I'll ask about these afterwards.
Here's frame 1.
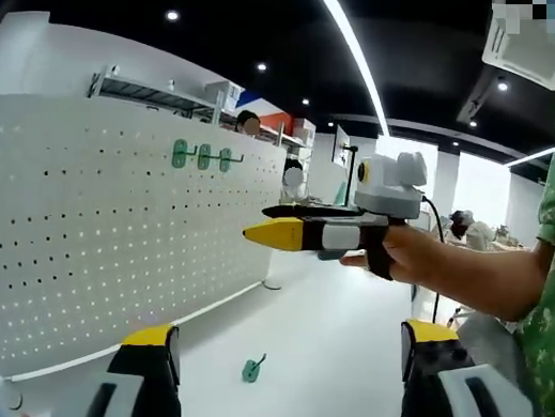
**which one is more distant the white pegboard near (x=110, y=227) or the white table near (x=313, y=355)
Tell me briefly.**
The white table is farther.

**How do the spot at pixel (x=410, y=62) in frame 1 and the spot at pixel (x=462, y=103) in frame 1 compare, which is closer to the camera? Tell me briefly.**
I'd say the spot at pixel (x=410, y=62) in frame 1.

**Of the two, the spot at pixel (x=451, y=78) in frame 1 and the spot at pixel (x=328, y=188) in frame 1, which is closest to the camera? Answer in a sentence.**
The closer one is the spot at pixel (x=451, y=78) in frame 1.

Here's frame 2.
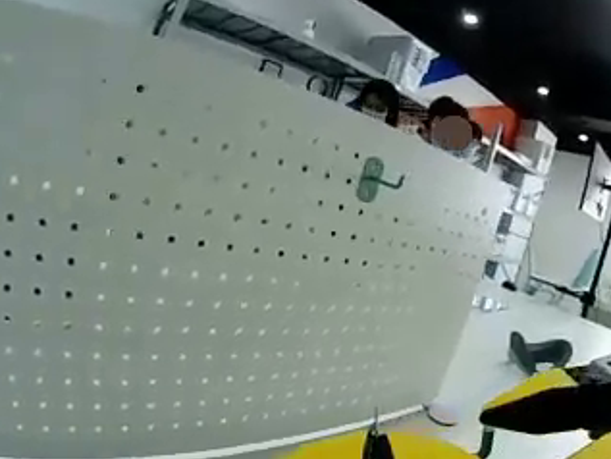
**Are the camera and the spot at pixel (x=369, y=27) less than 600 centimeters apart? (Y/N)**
Y.

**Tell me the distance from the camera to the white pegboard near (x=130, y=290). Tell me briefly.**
I'd say 30 centimeters.

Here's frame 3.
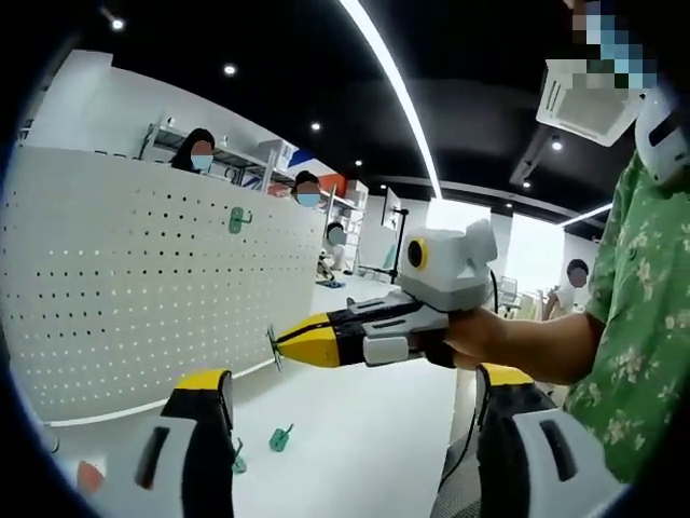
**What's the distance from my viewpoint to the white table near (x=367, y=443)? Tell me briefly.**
Approximately 29 centimeters.

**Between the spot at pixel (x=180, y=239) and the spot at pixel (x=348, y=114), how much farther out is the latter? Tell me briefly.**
My estimate is 260 centimeters.

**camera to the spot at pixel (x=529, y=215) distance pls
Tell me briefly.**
Approximately 443 centimeters.

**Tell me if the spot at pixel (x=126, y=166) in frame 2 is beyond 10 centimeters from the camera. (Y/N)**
Y.

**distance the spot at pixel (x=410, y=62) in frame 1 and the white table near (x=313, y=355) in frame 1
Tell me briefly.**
roughly 345 centimeters

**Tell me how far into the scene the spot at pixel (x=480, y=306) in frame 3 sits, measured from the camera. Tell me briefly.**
It's 17 centimeters away.

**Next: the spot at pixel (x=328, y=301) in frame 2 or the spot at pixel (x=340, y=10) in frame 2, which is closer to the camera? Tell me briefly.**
The spot at pixel (x=328, y=301) in frame 2 is nearer.

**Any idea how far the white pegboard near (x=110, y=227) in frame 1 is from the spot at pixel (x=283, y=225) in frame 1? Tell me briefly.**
Just about 24 centimeters.

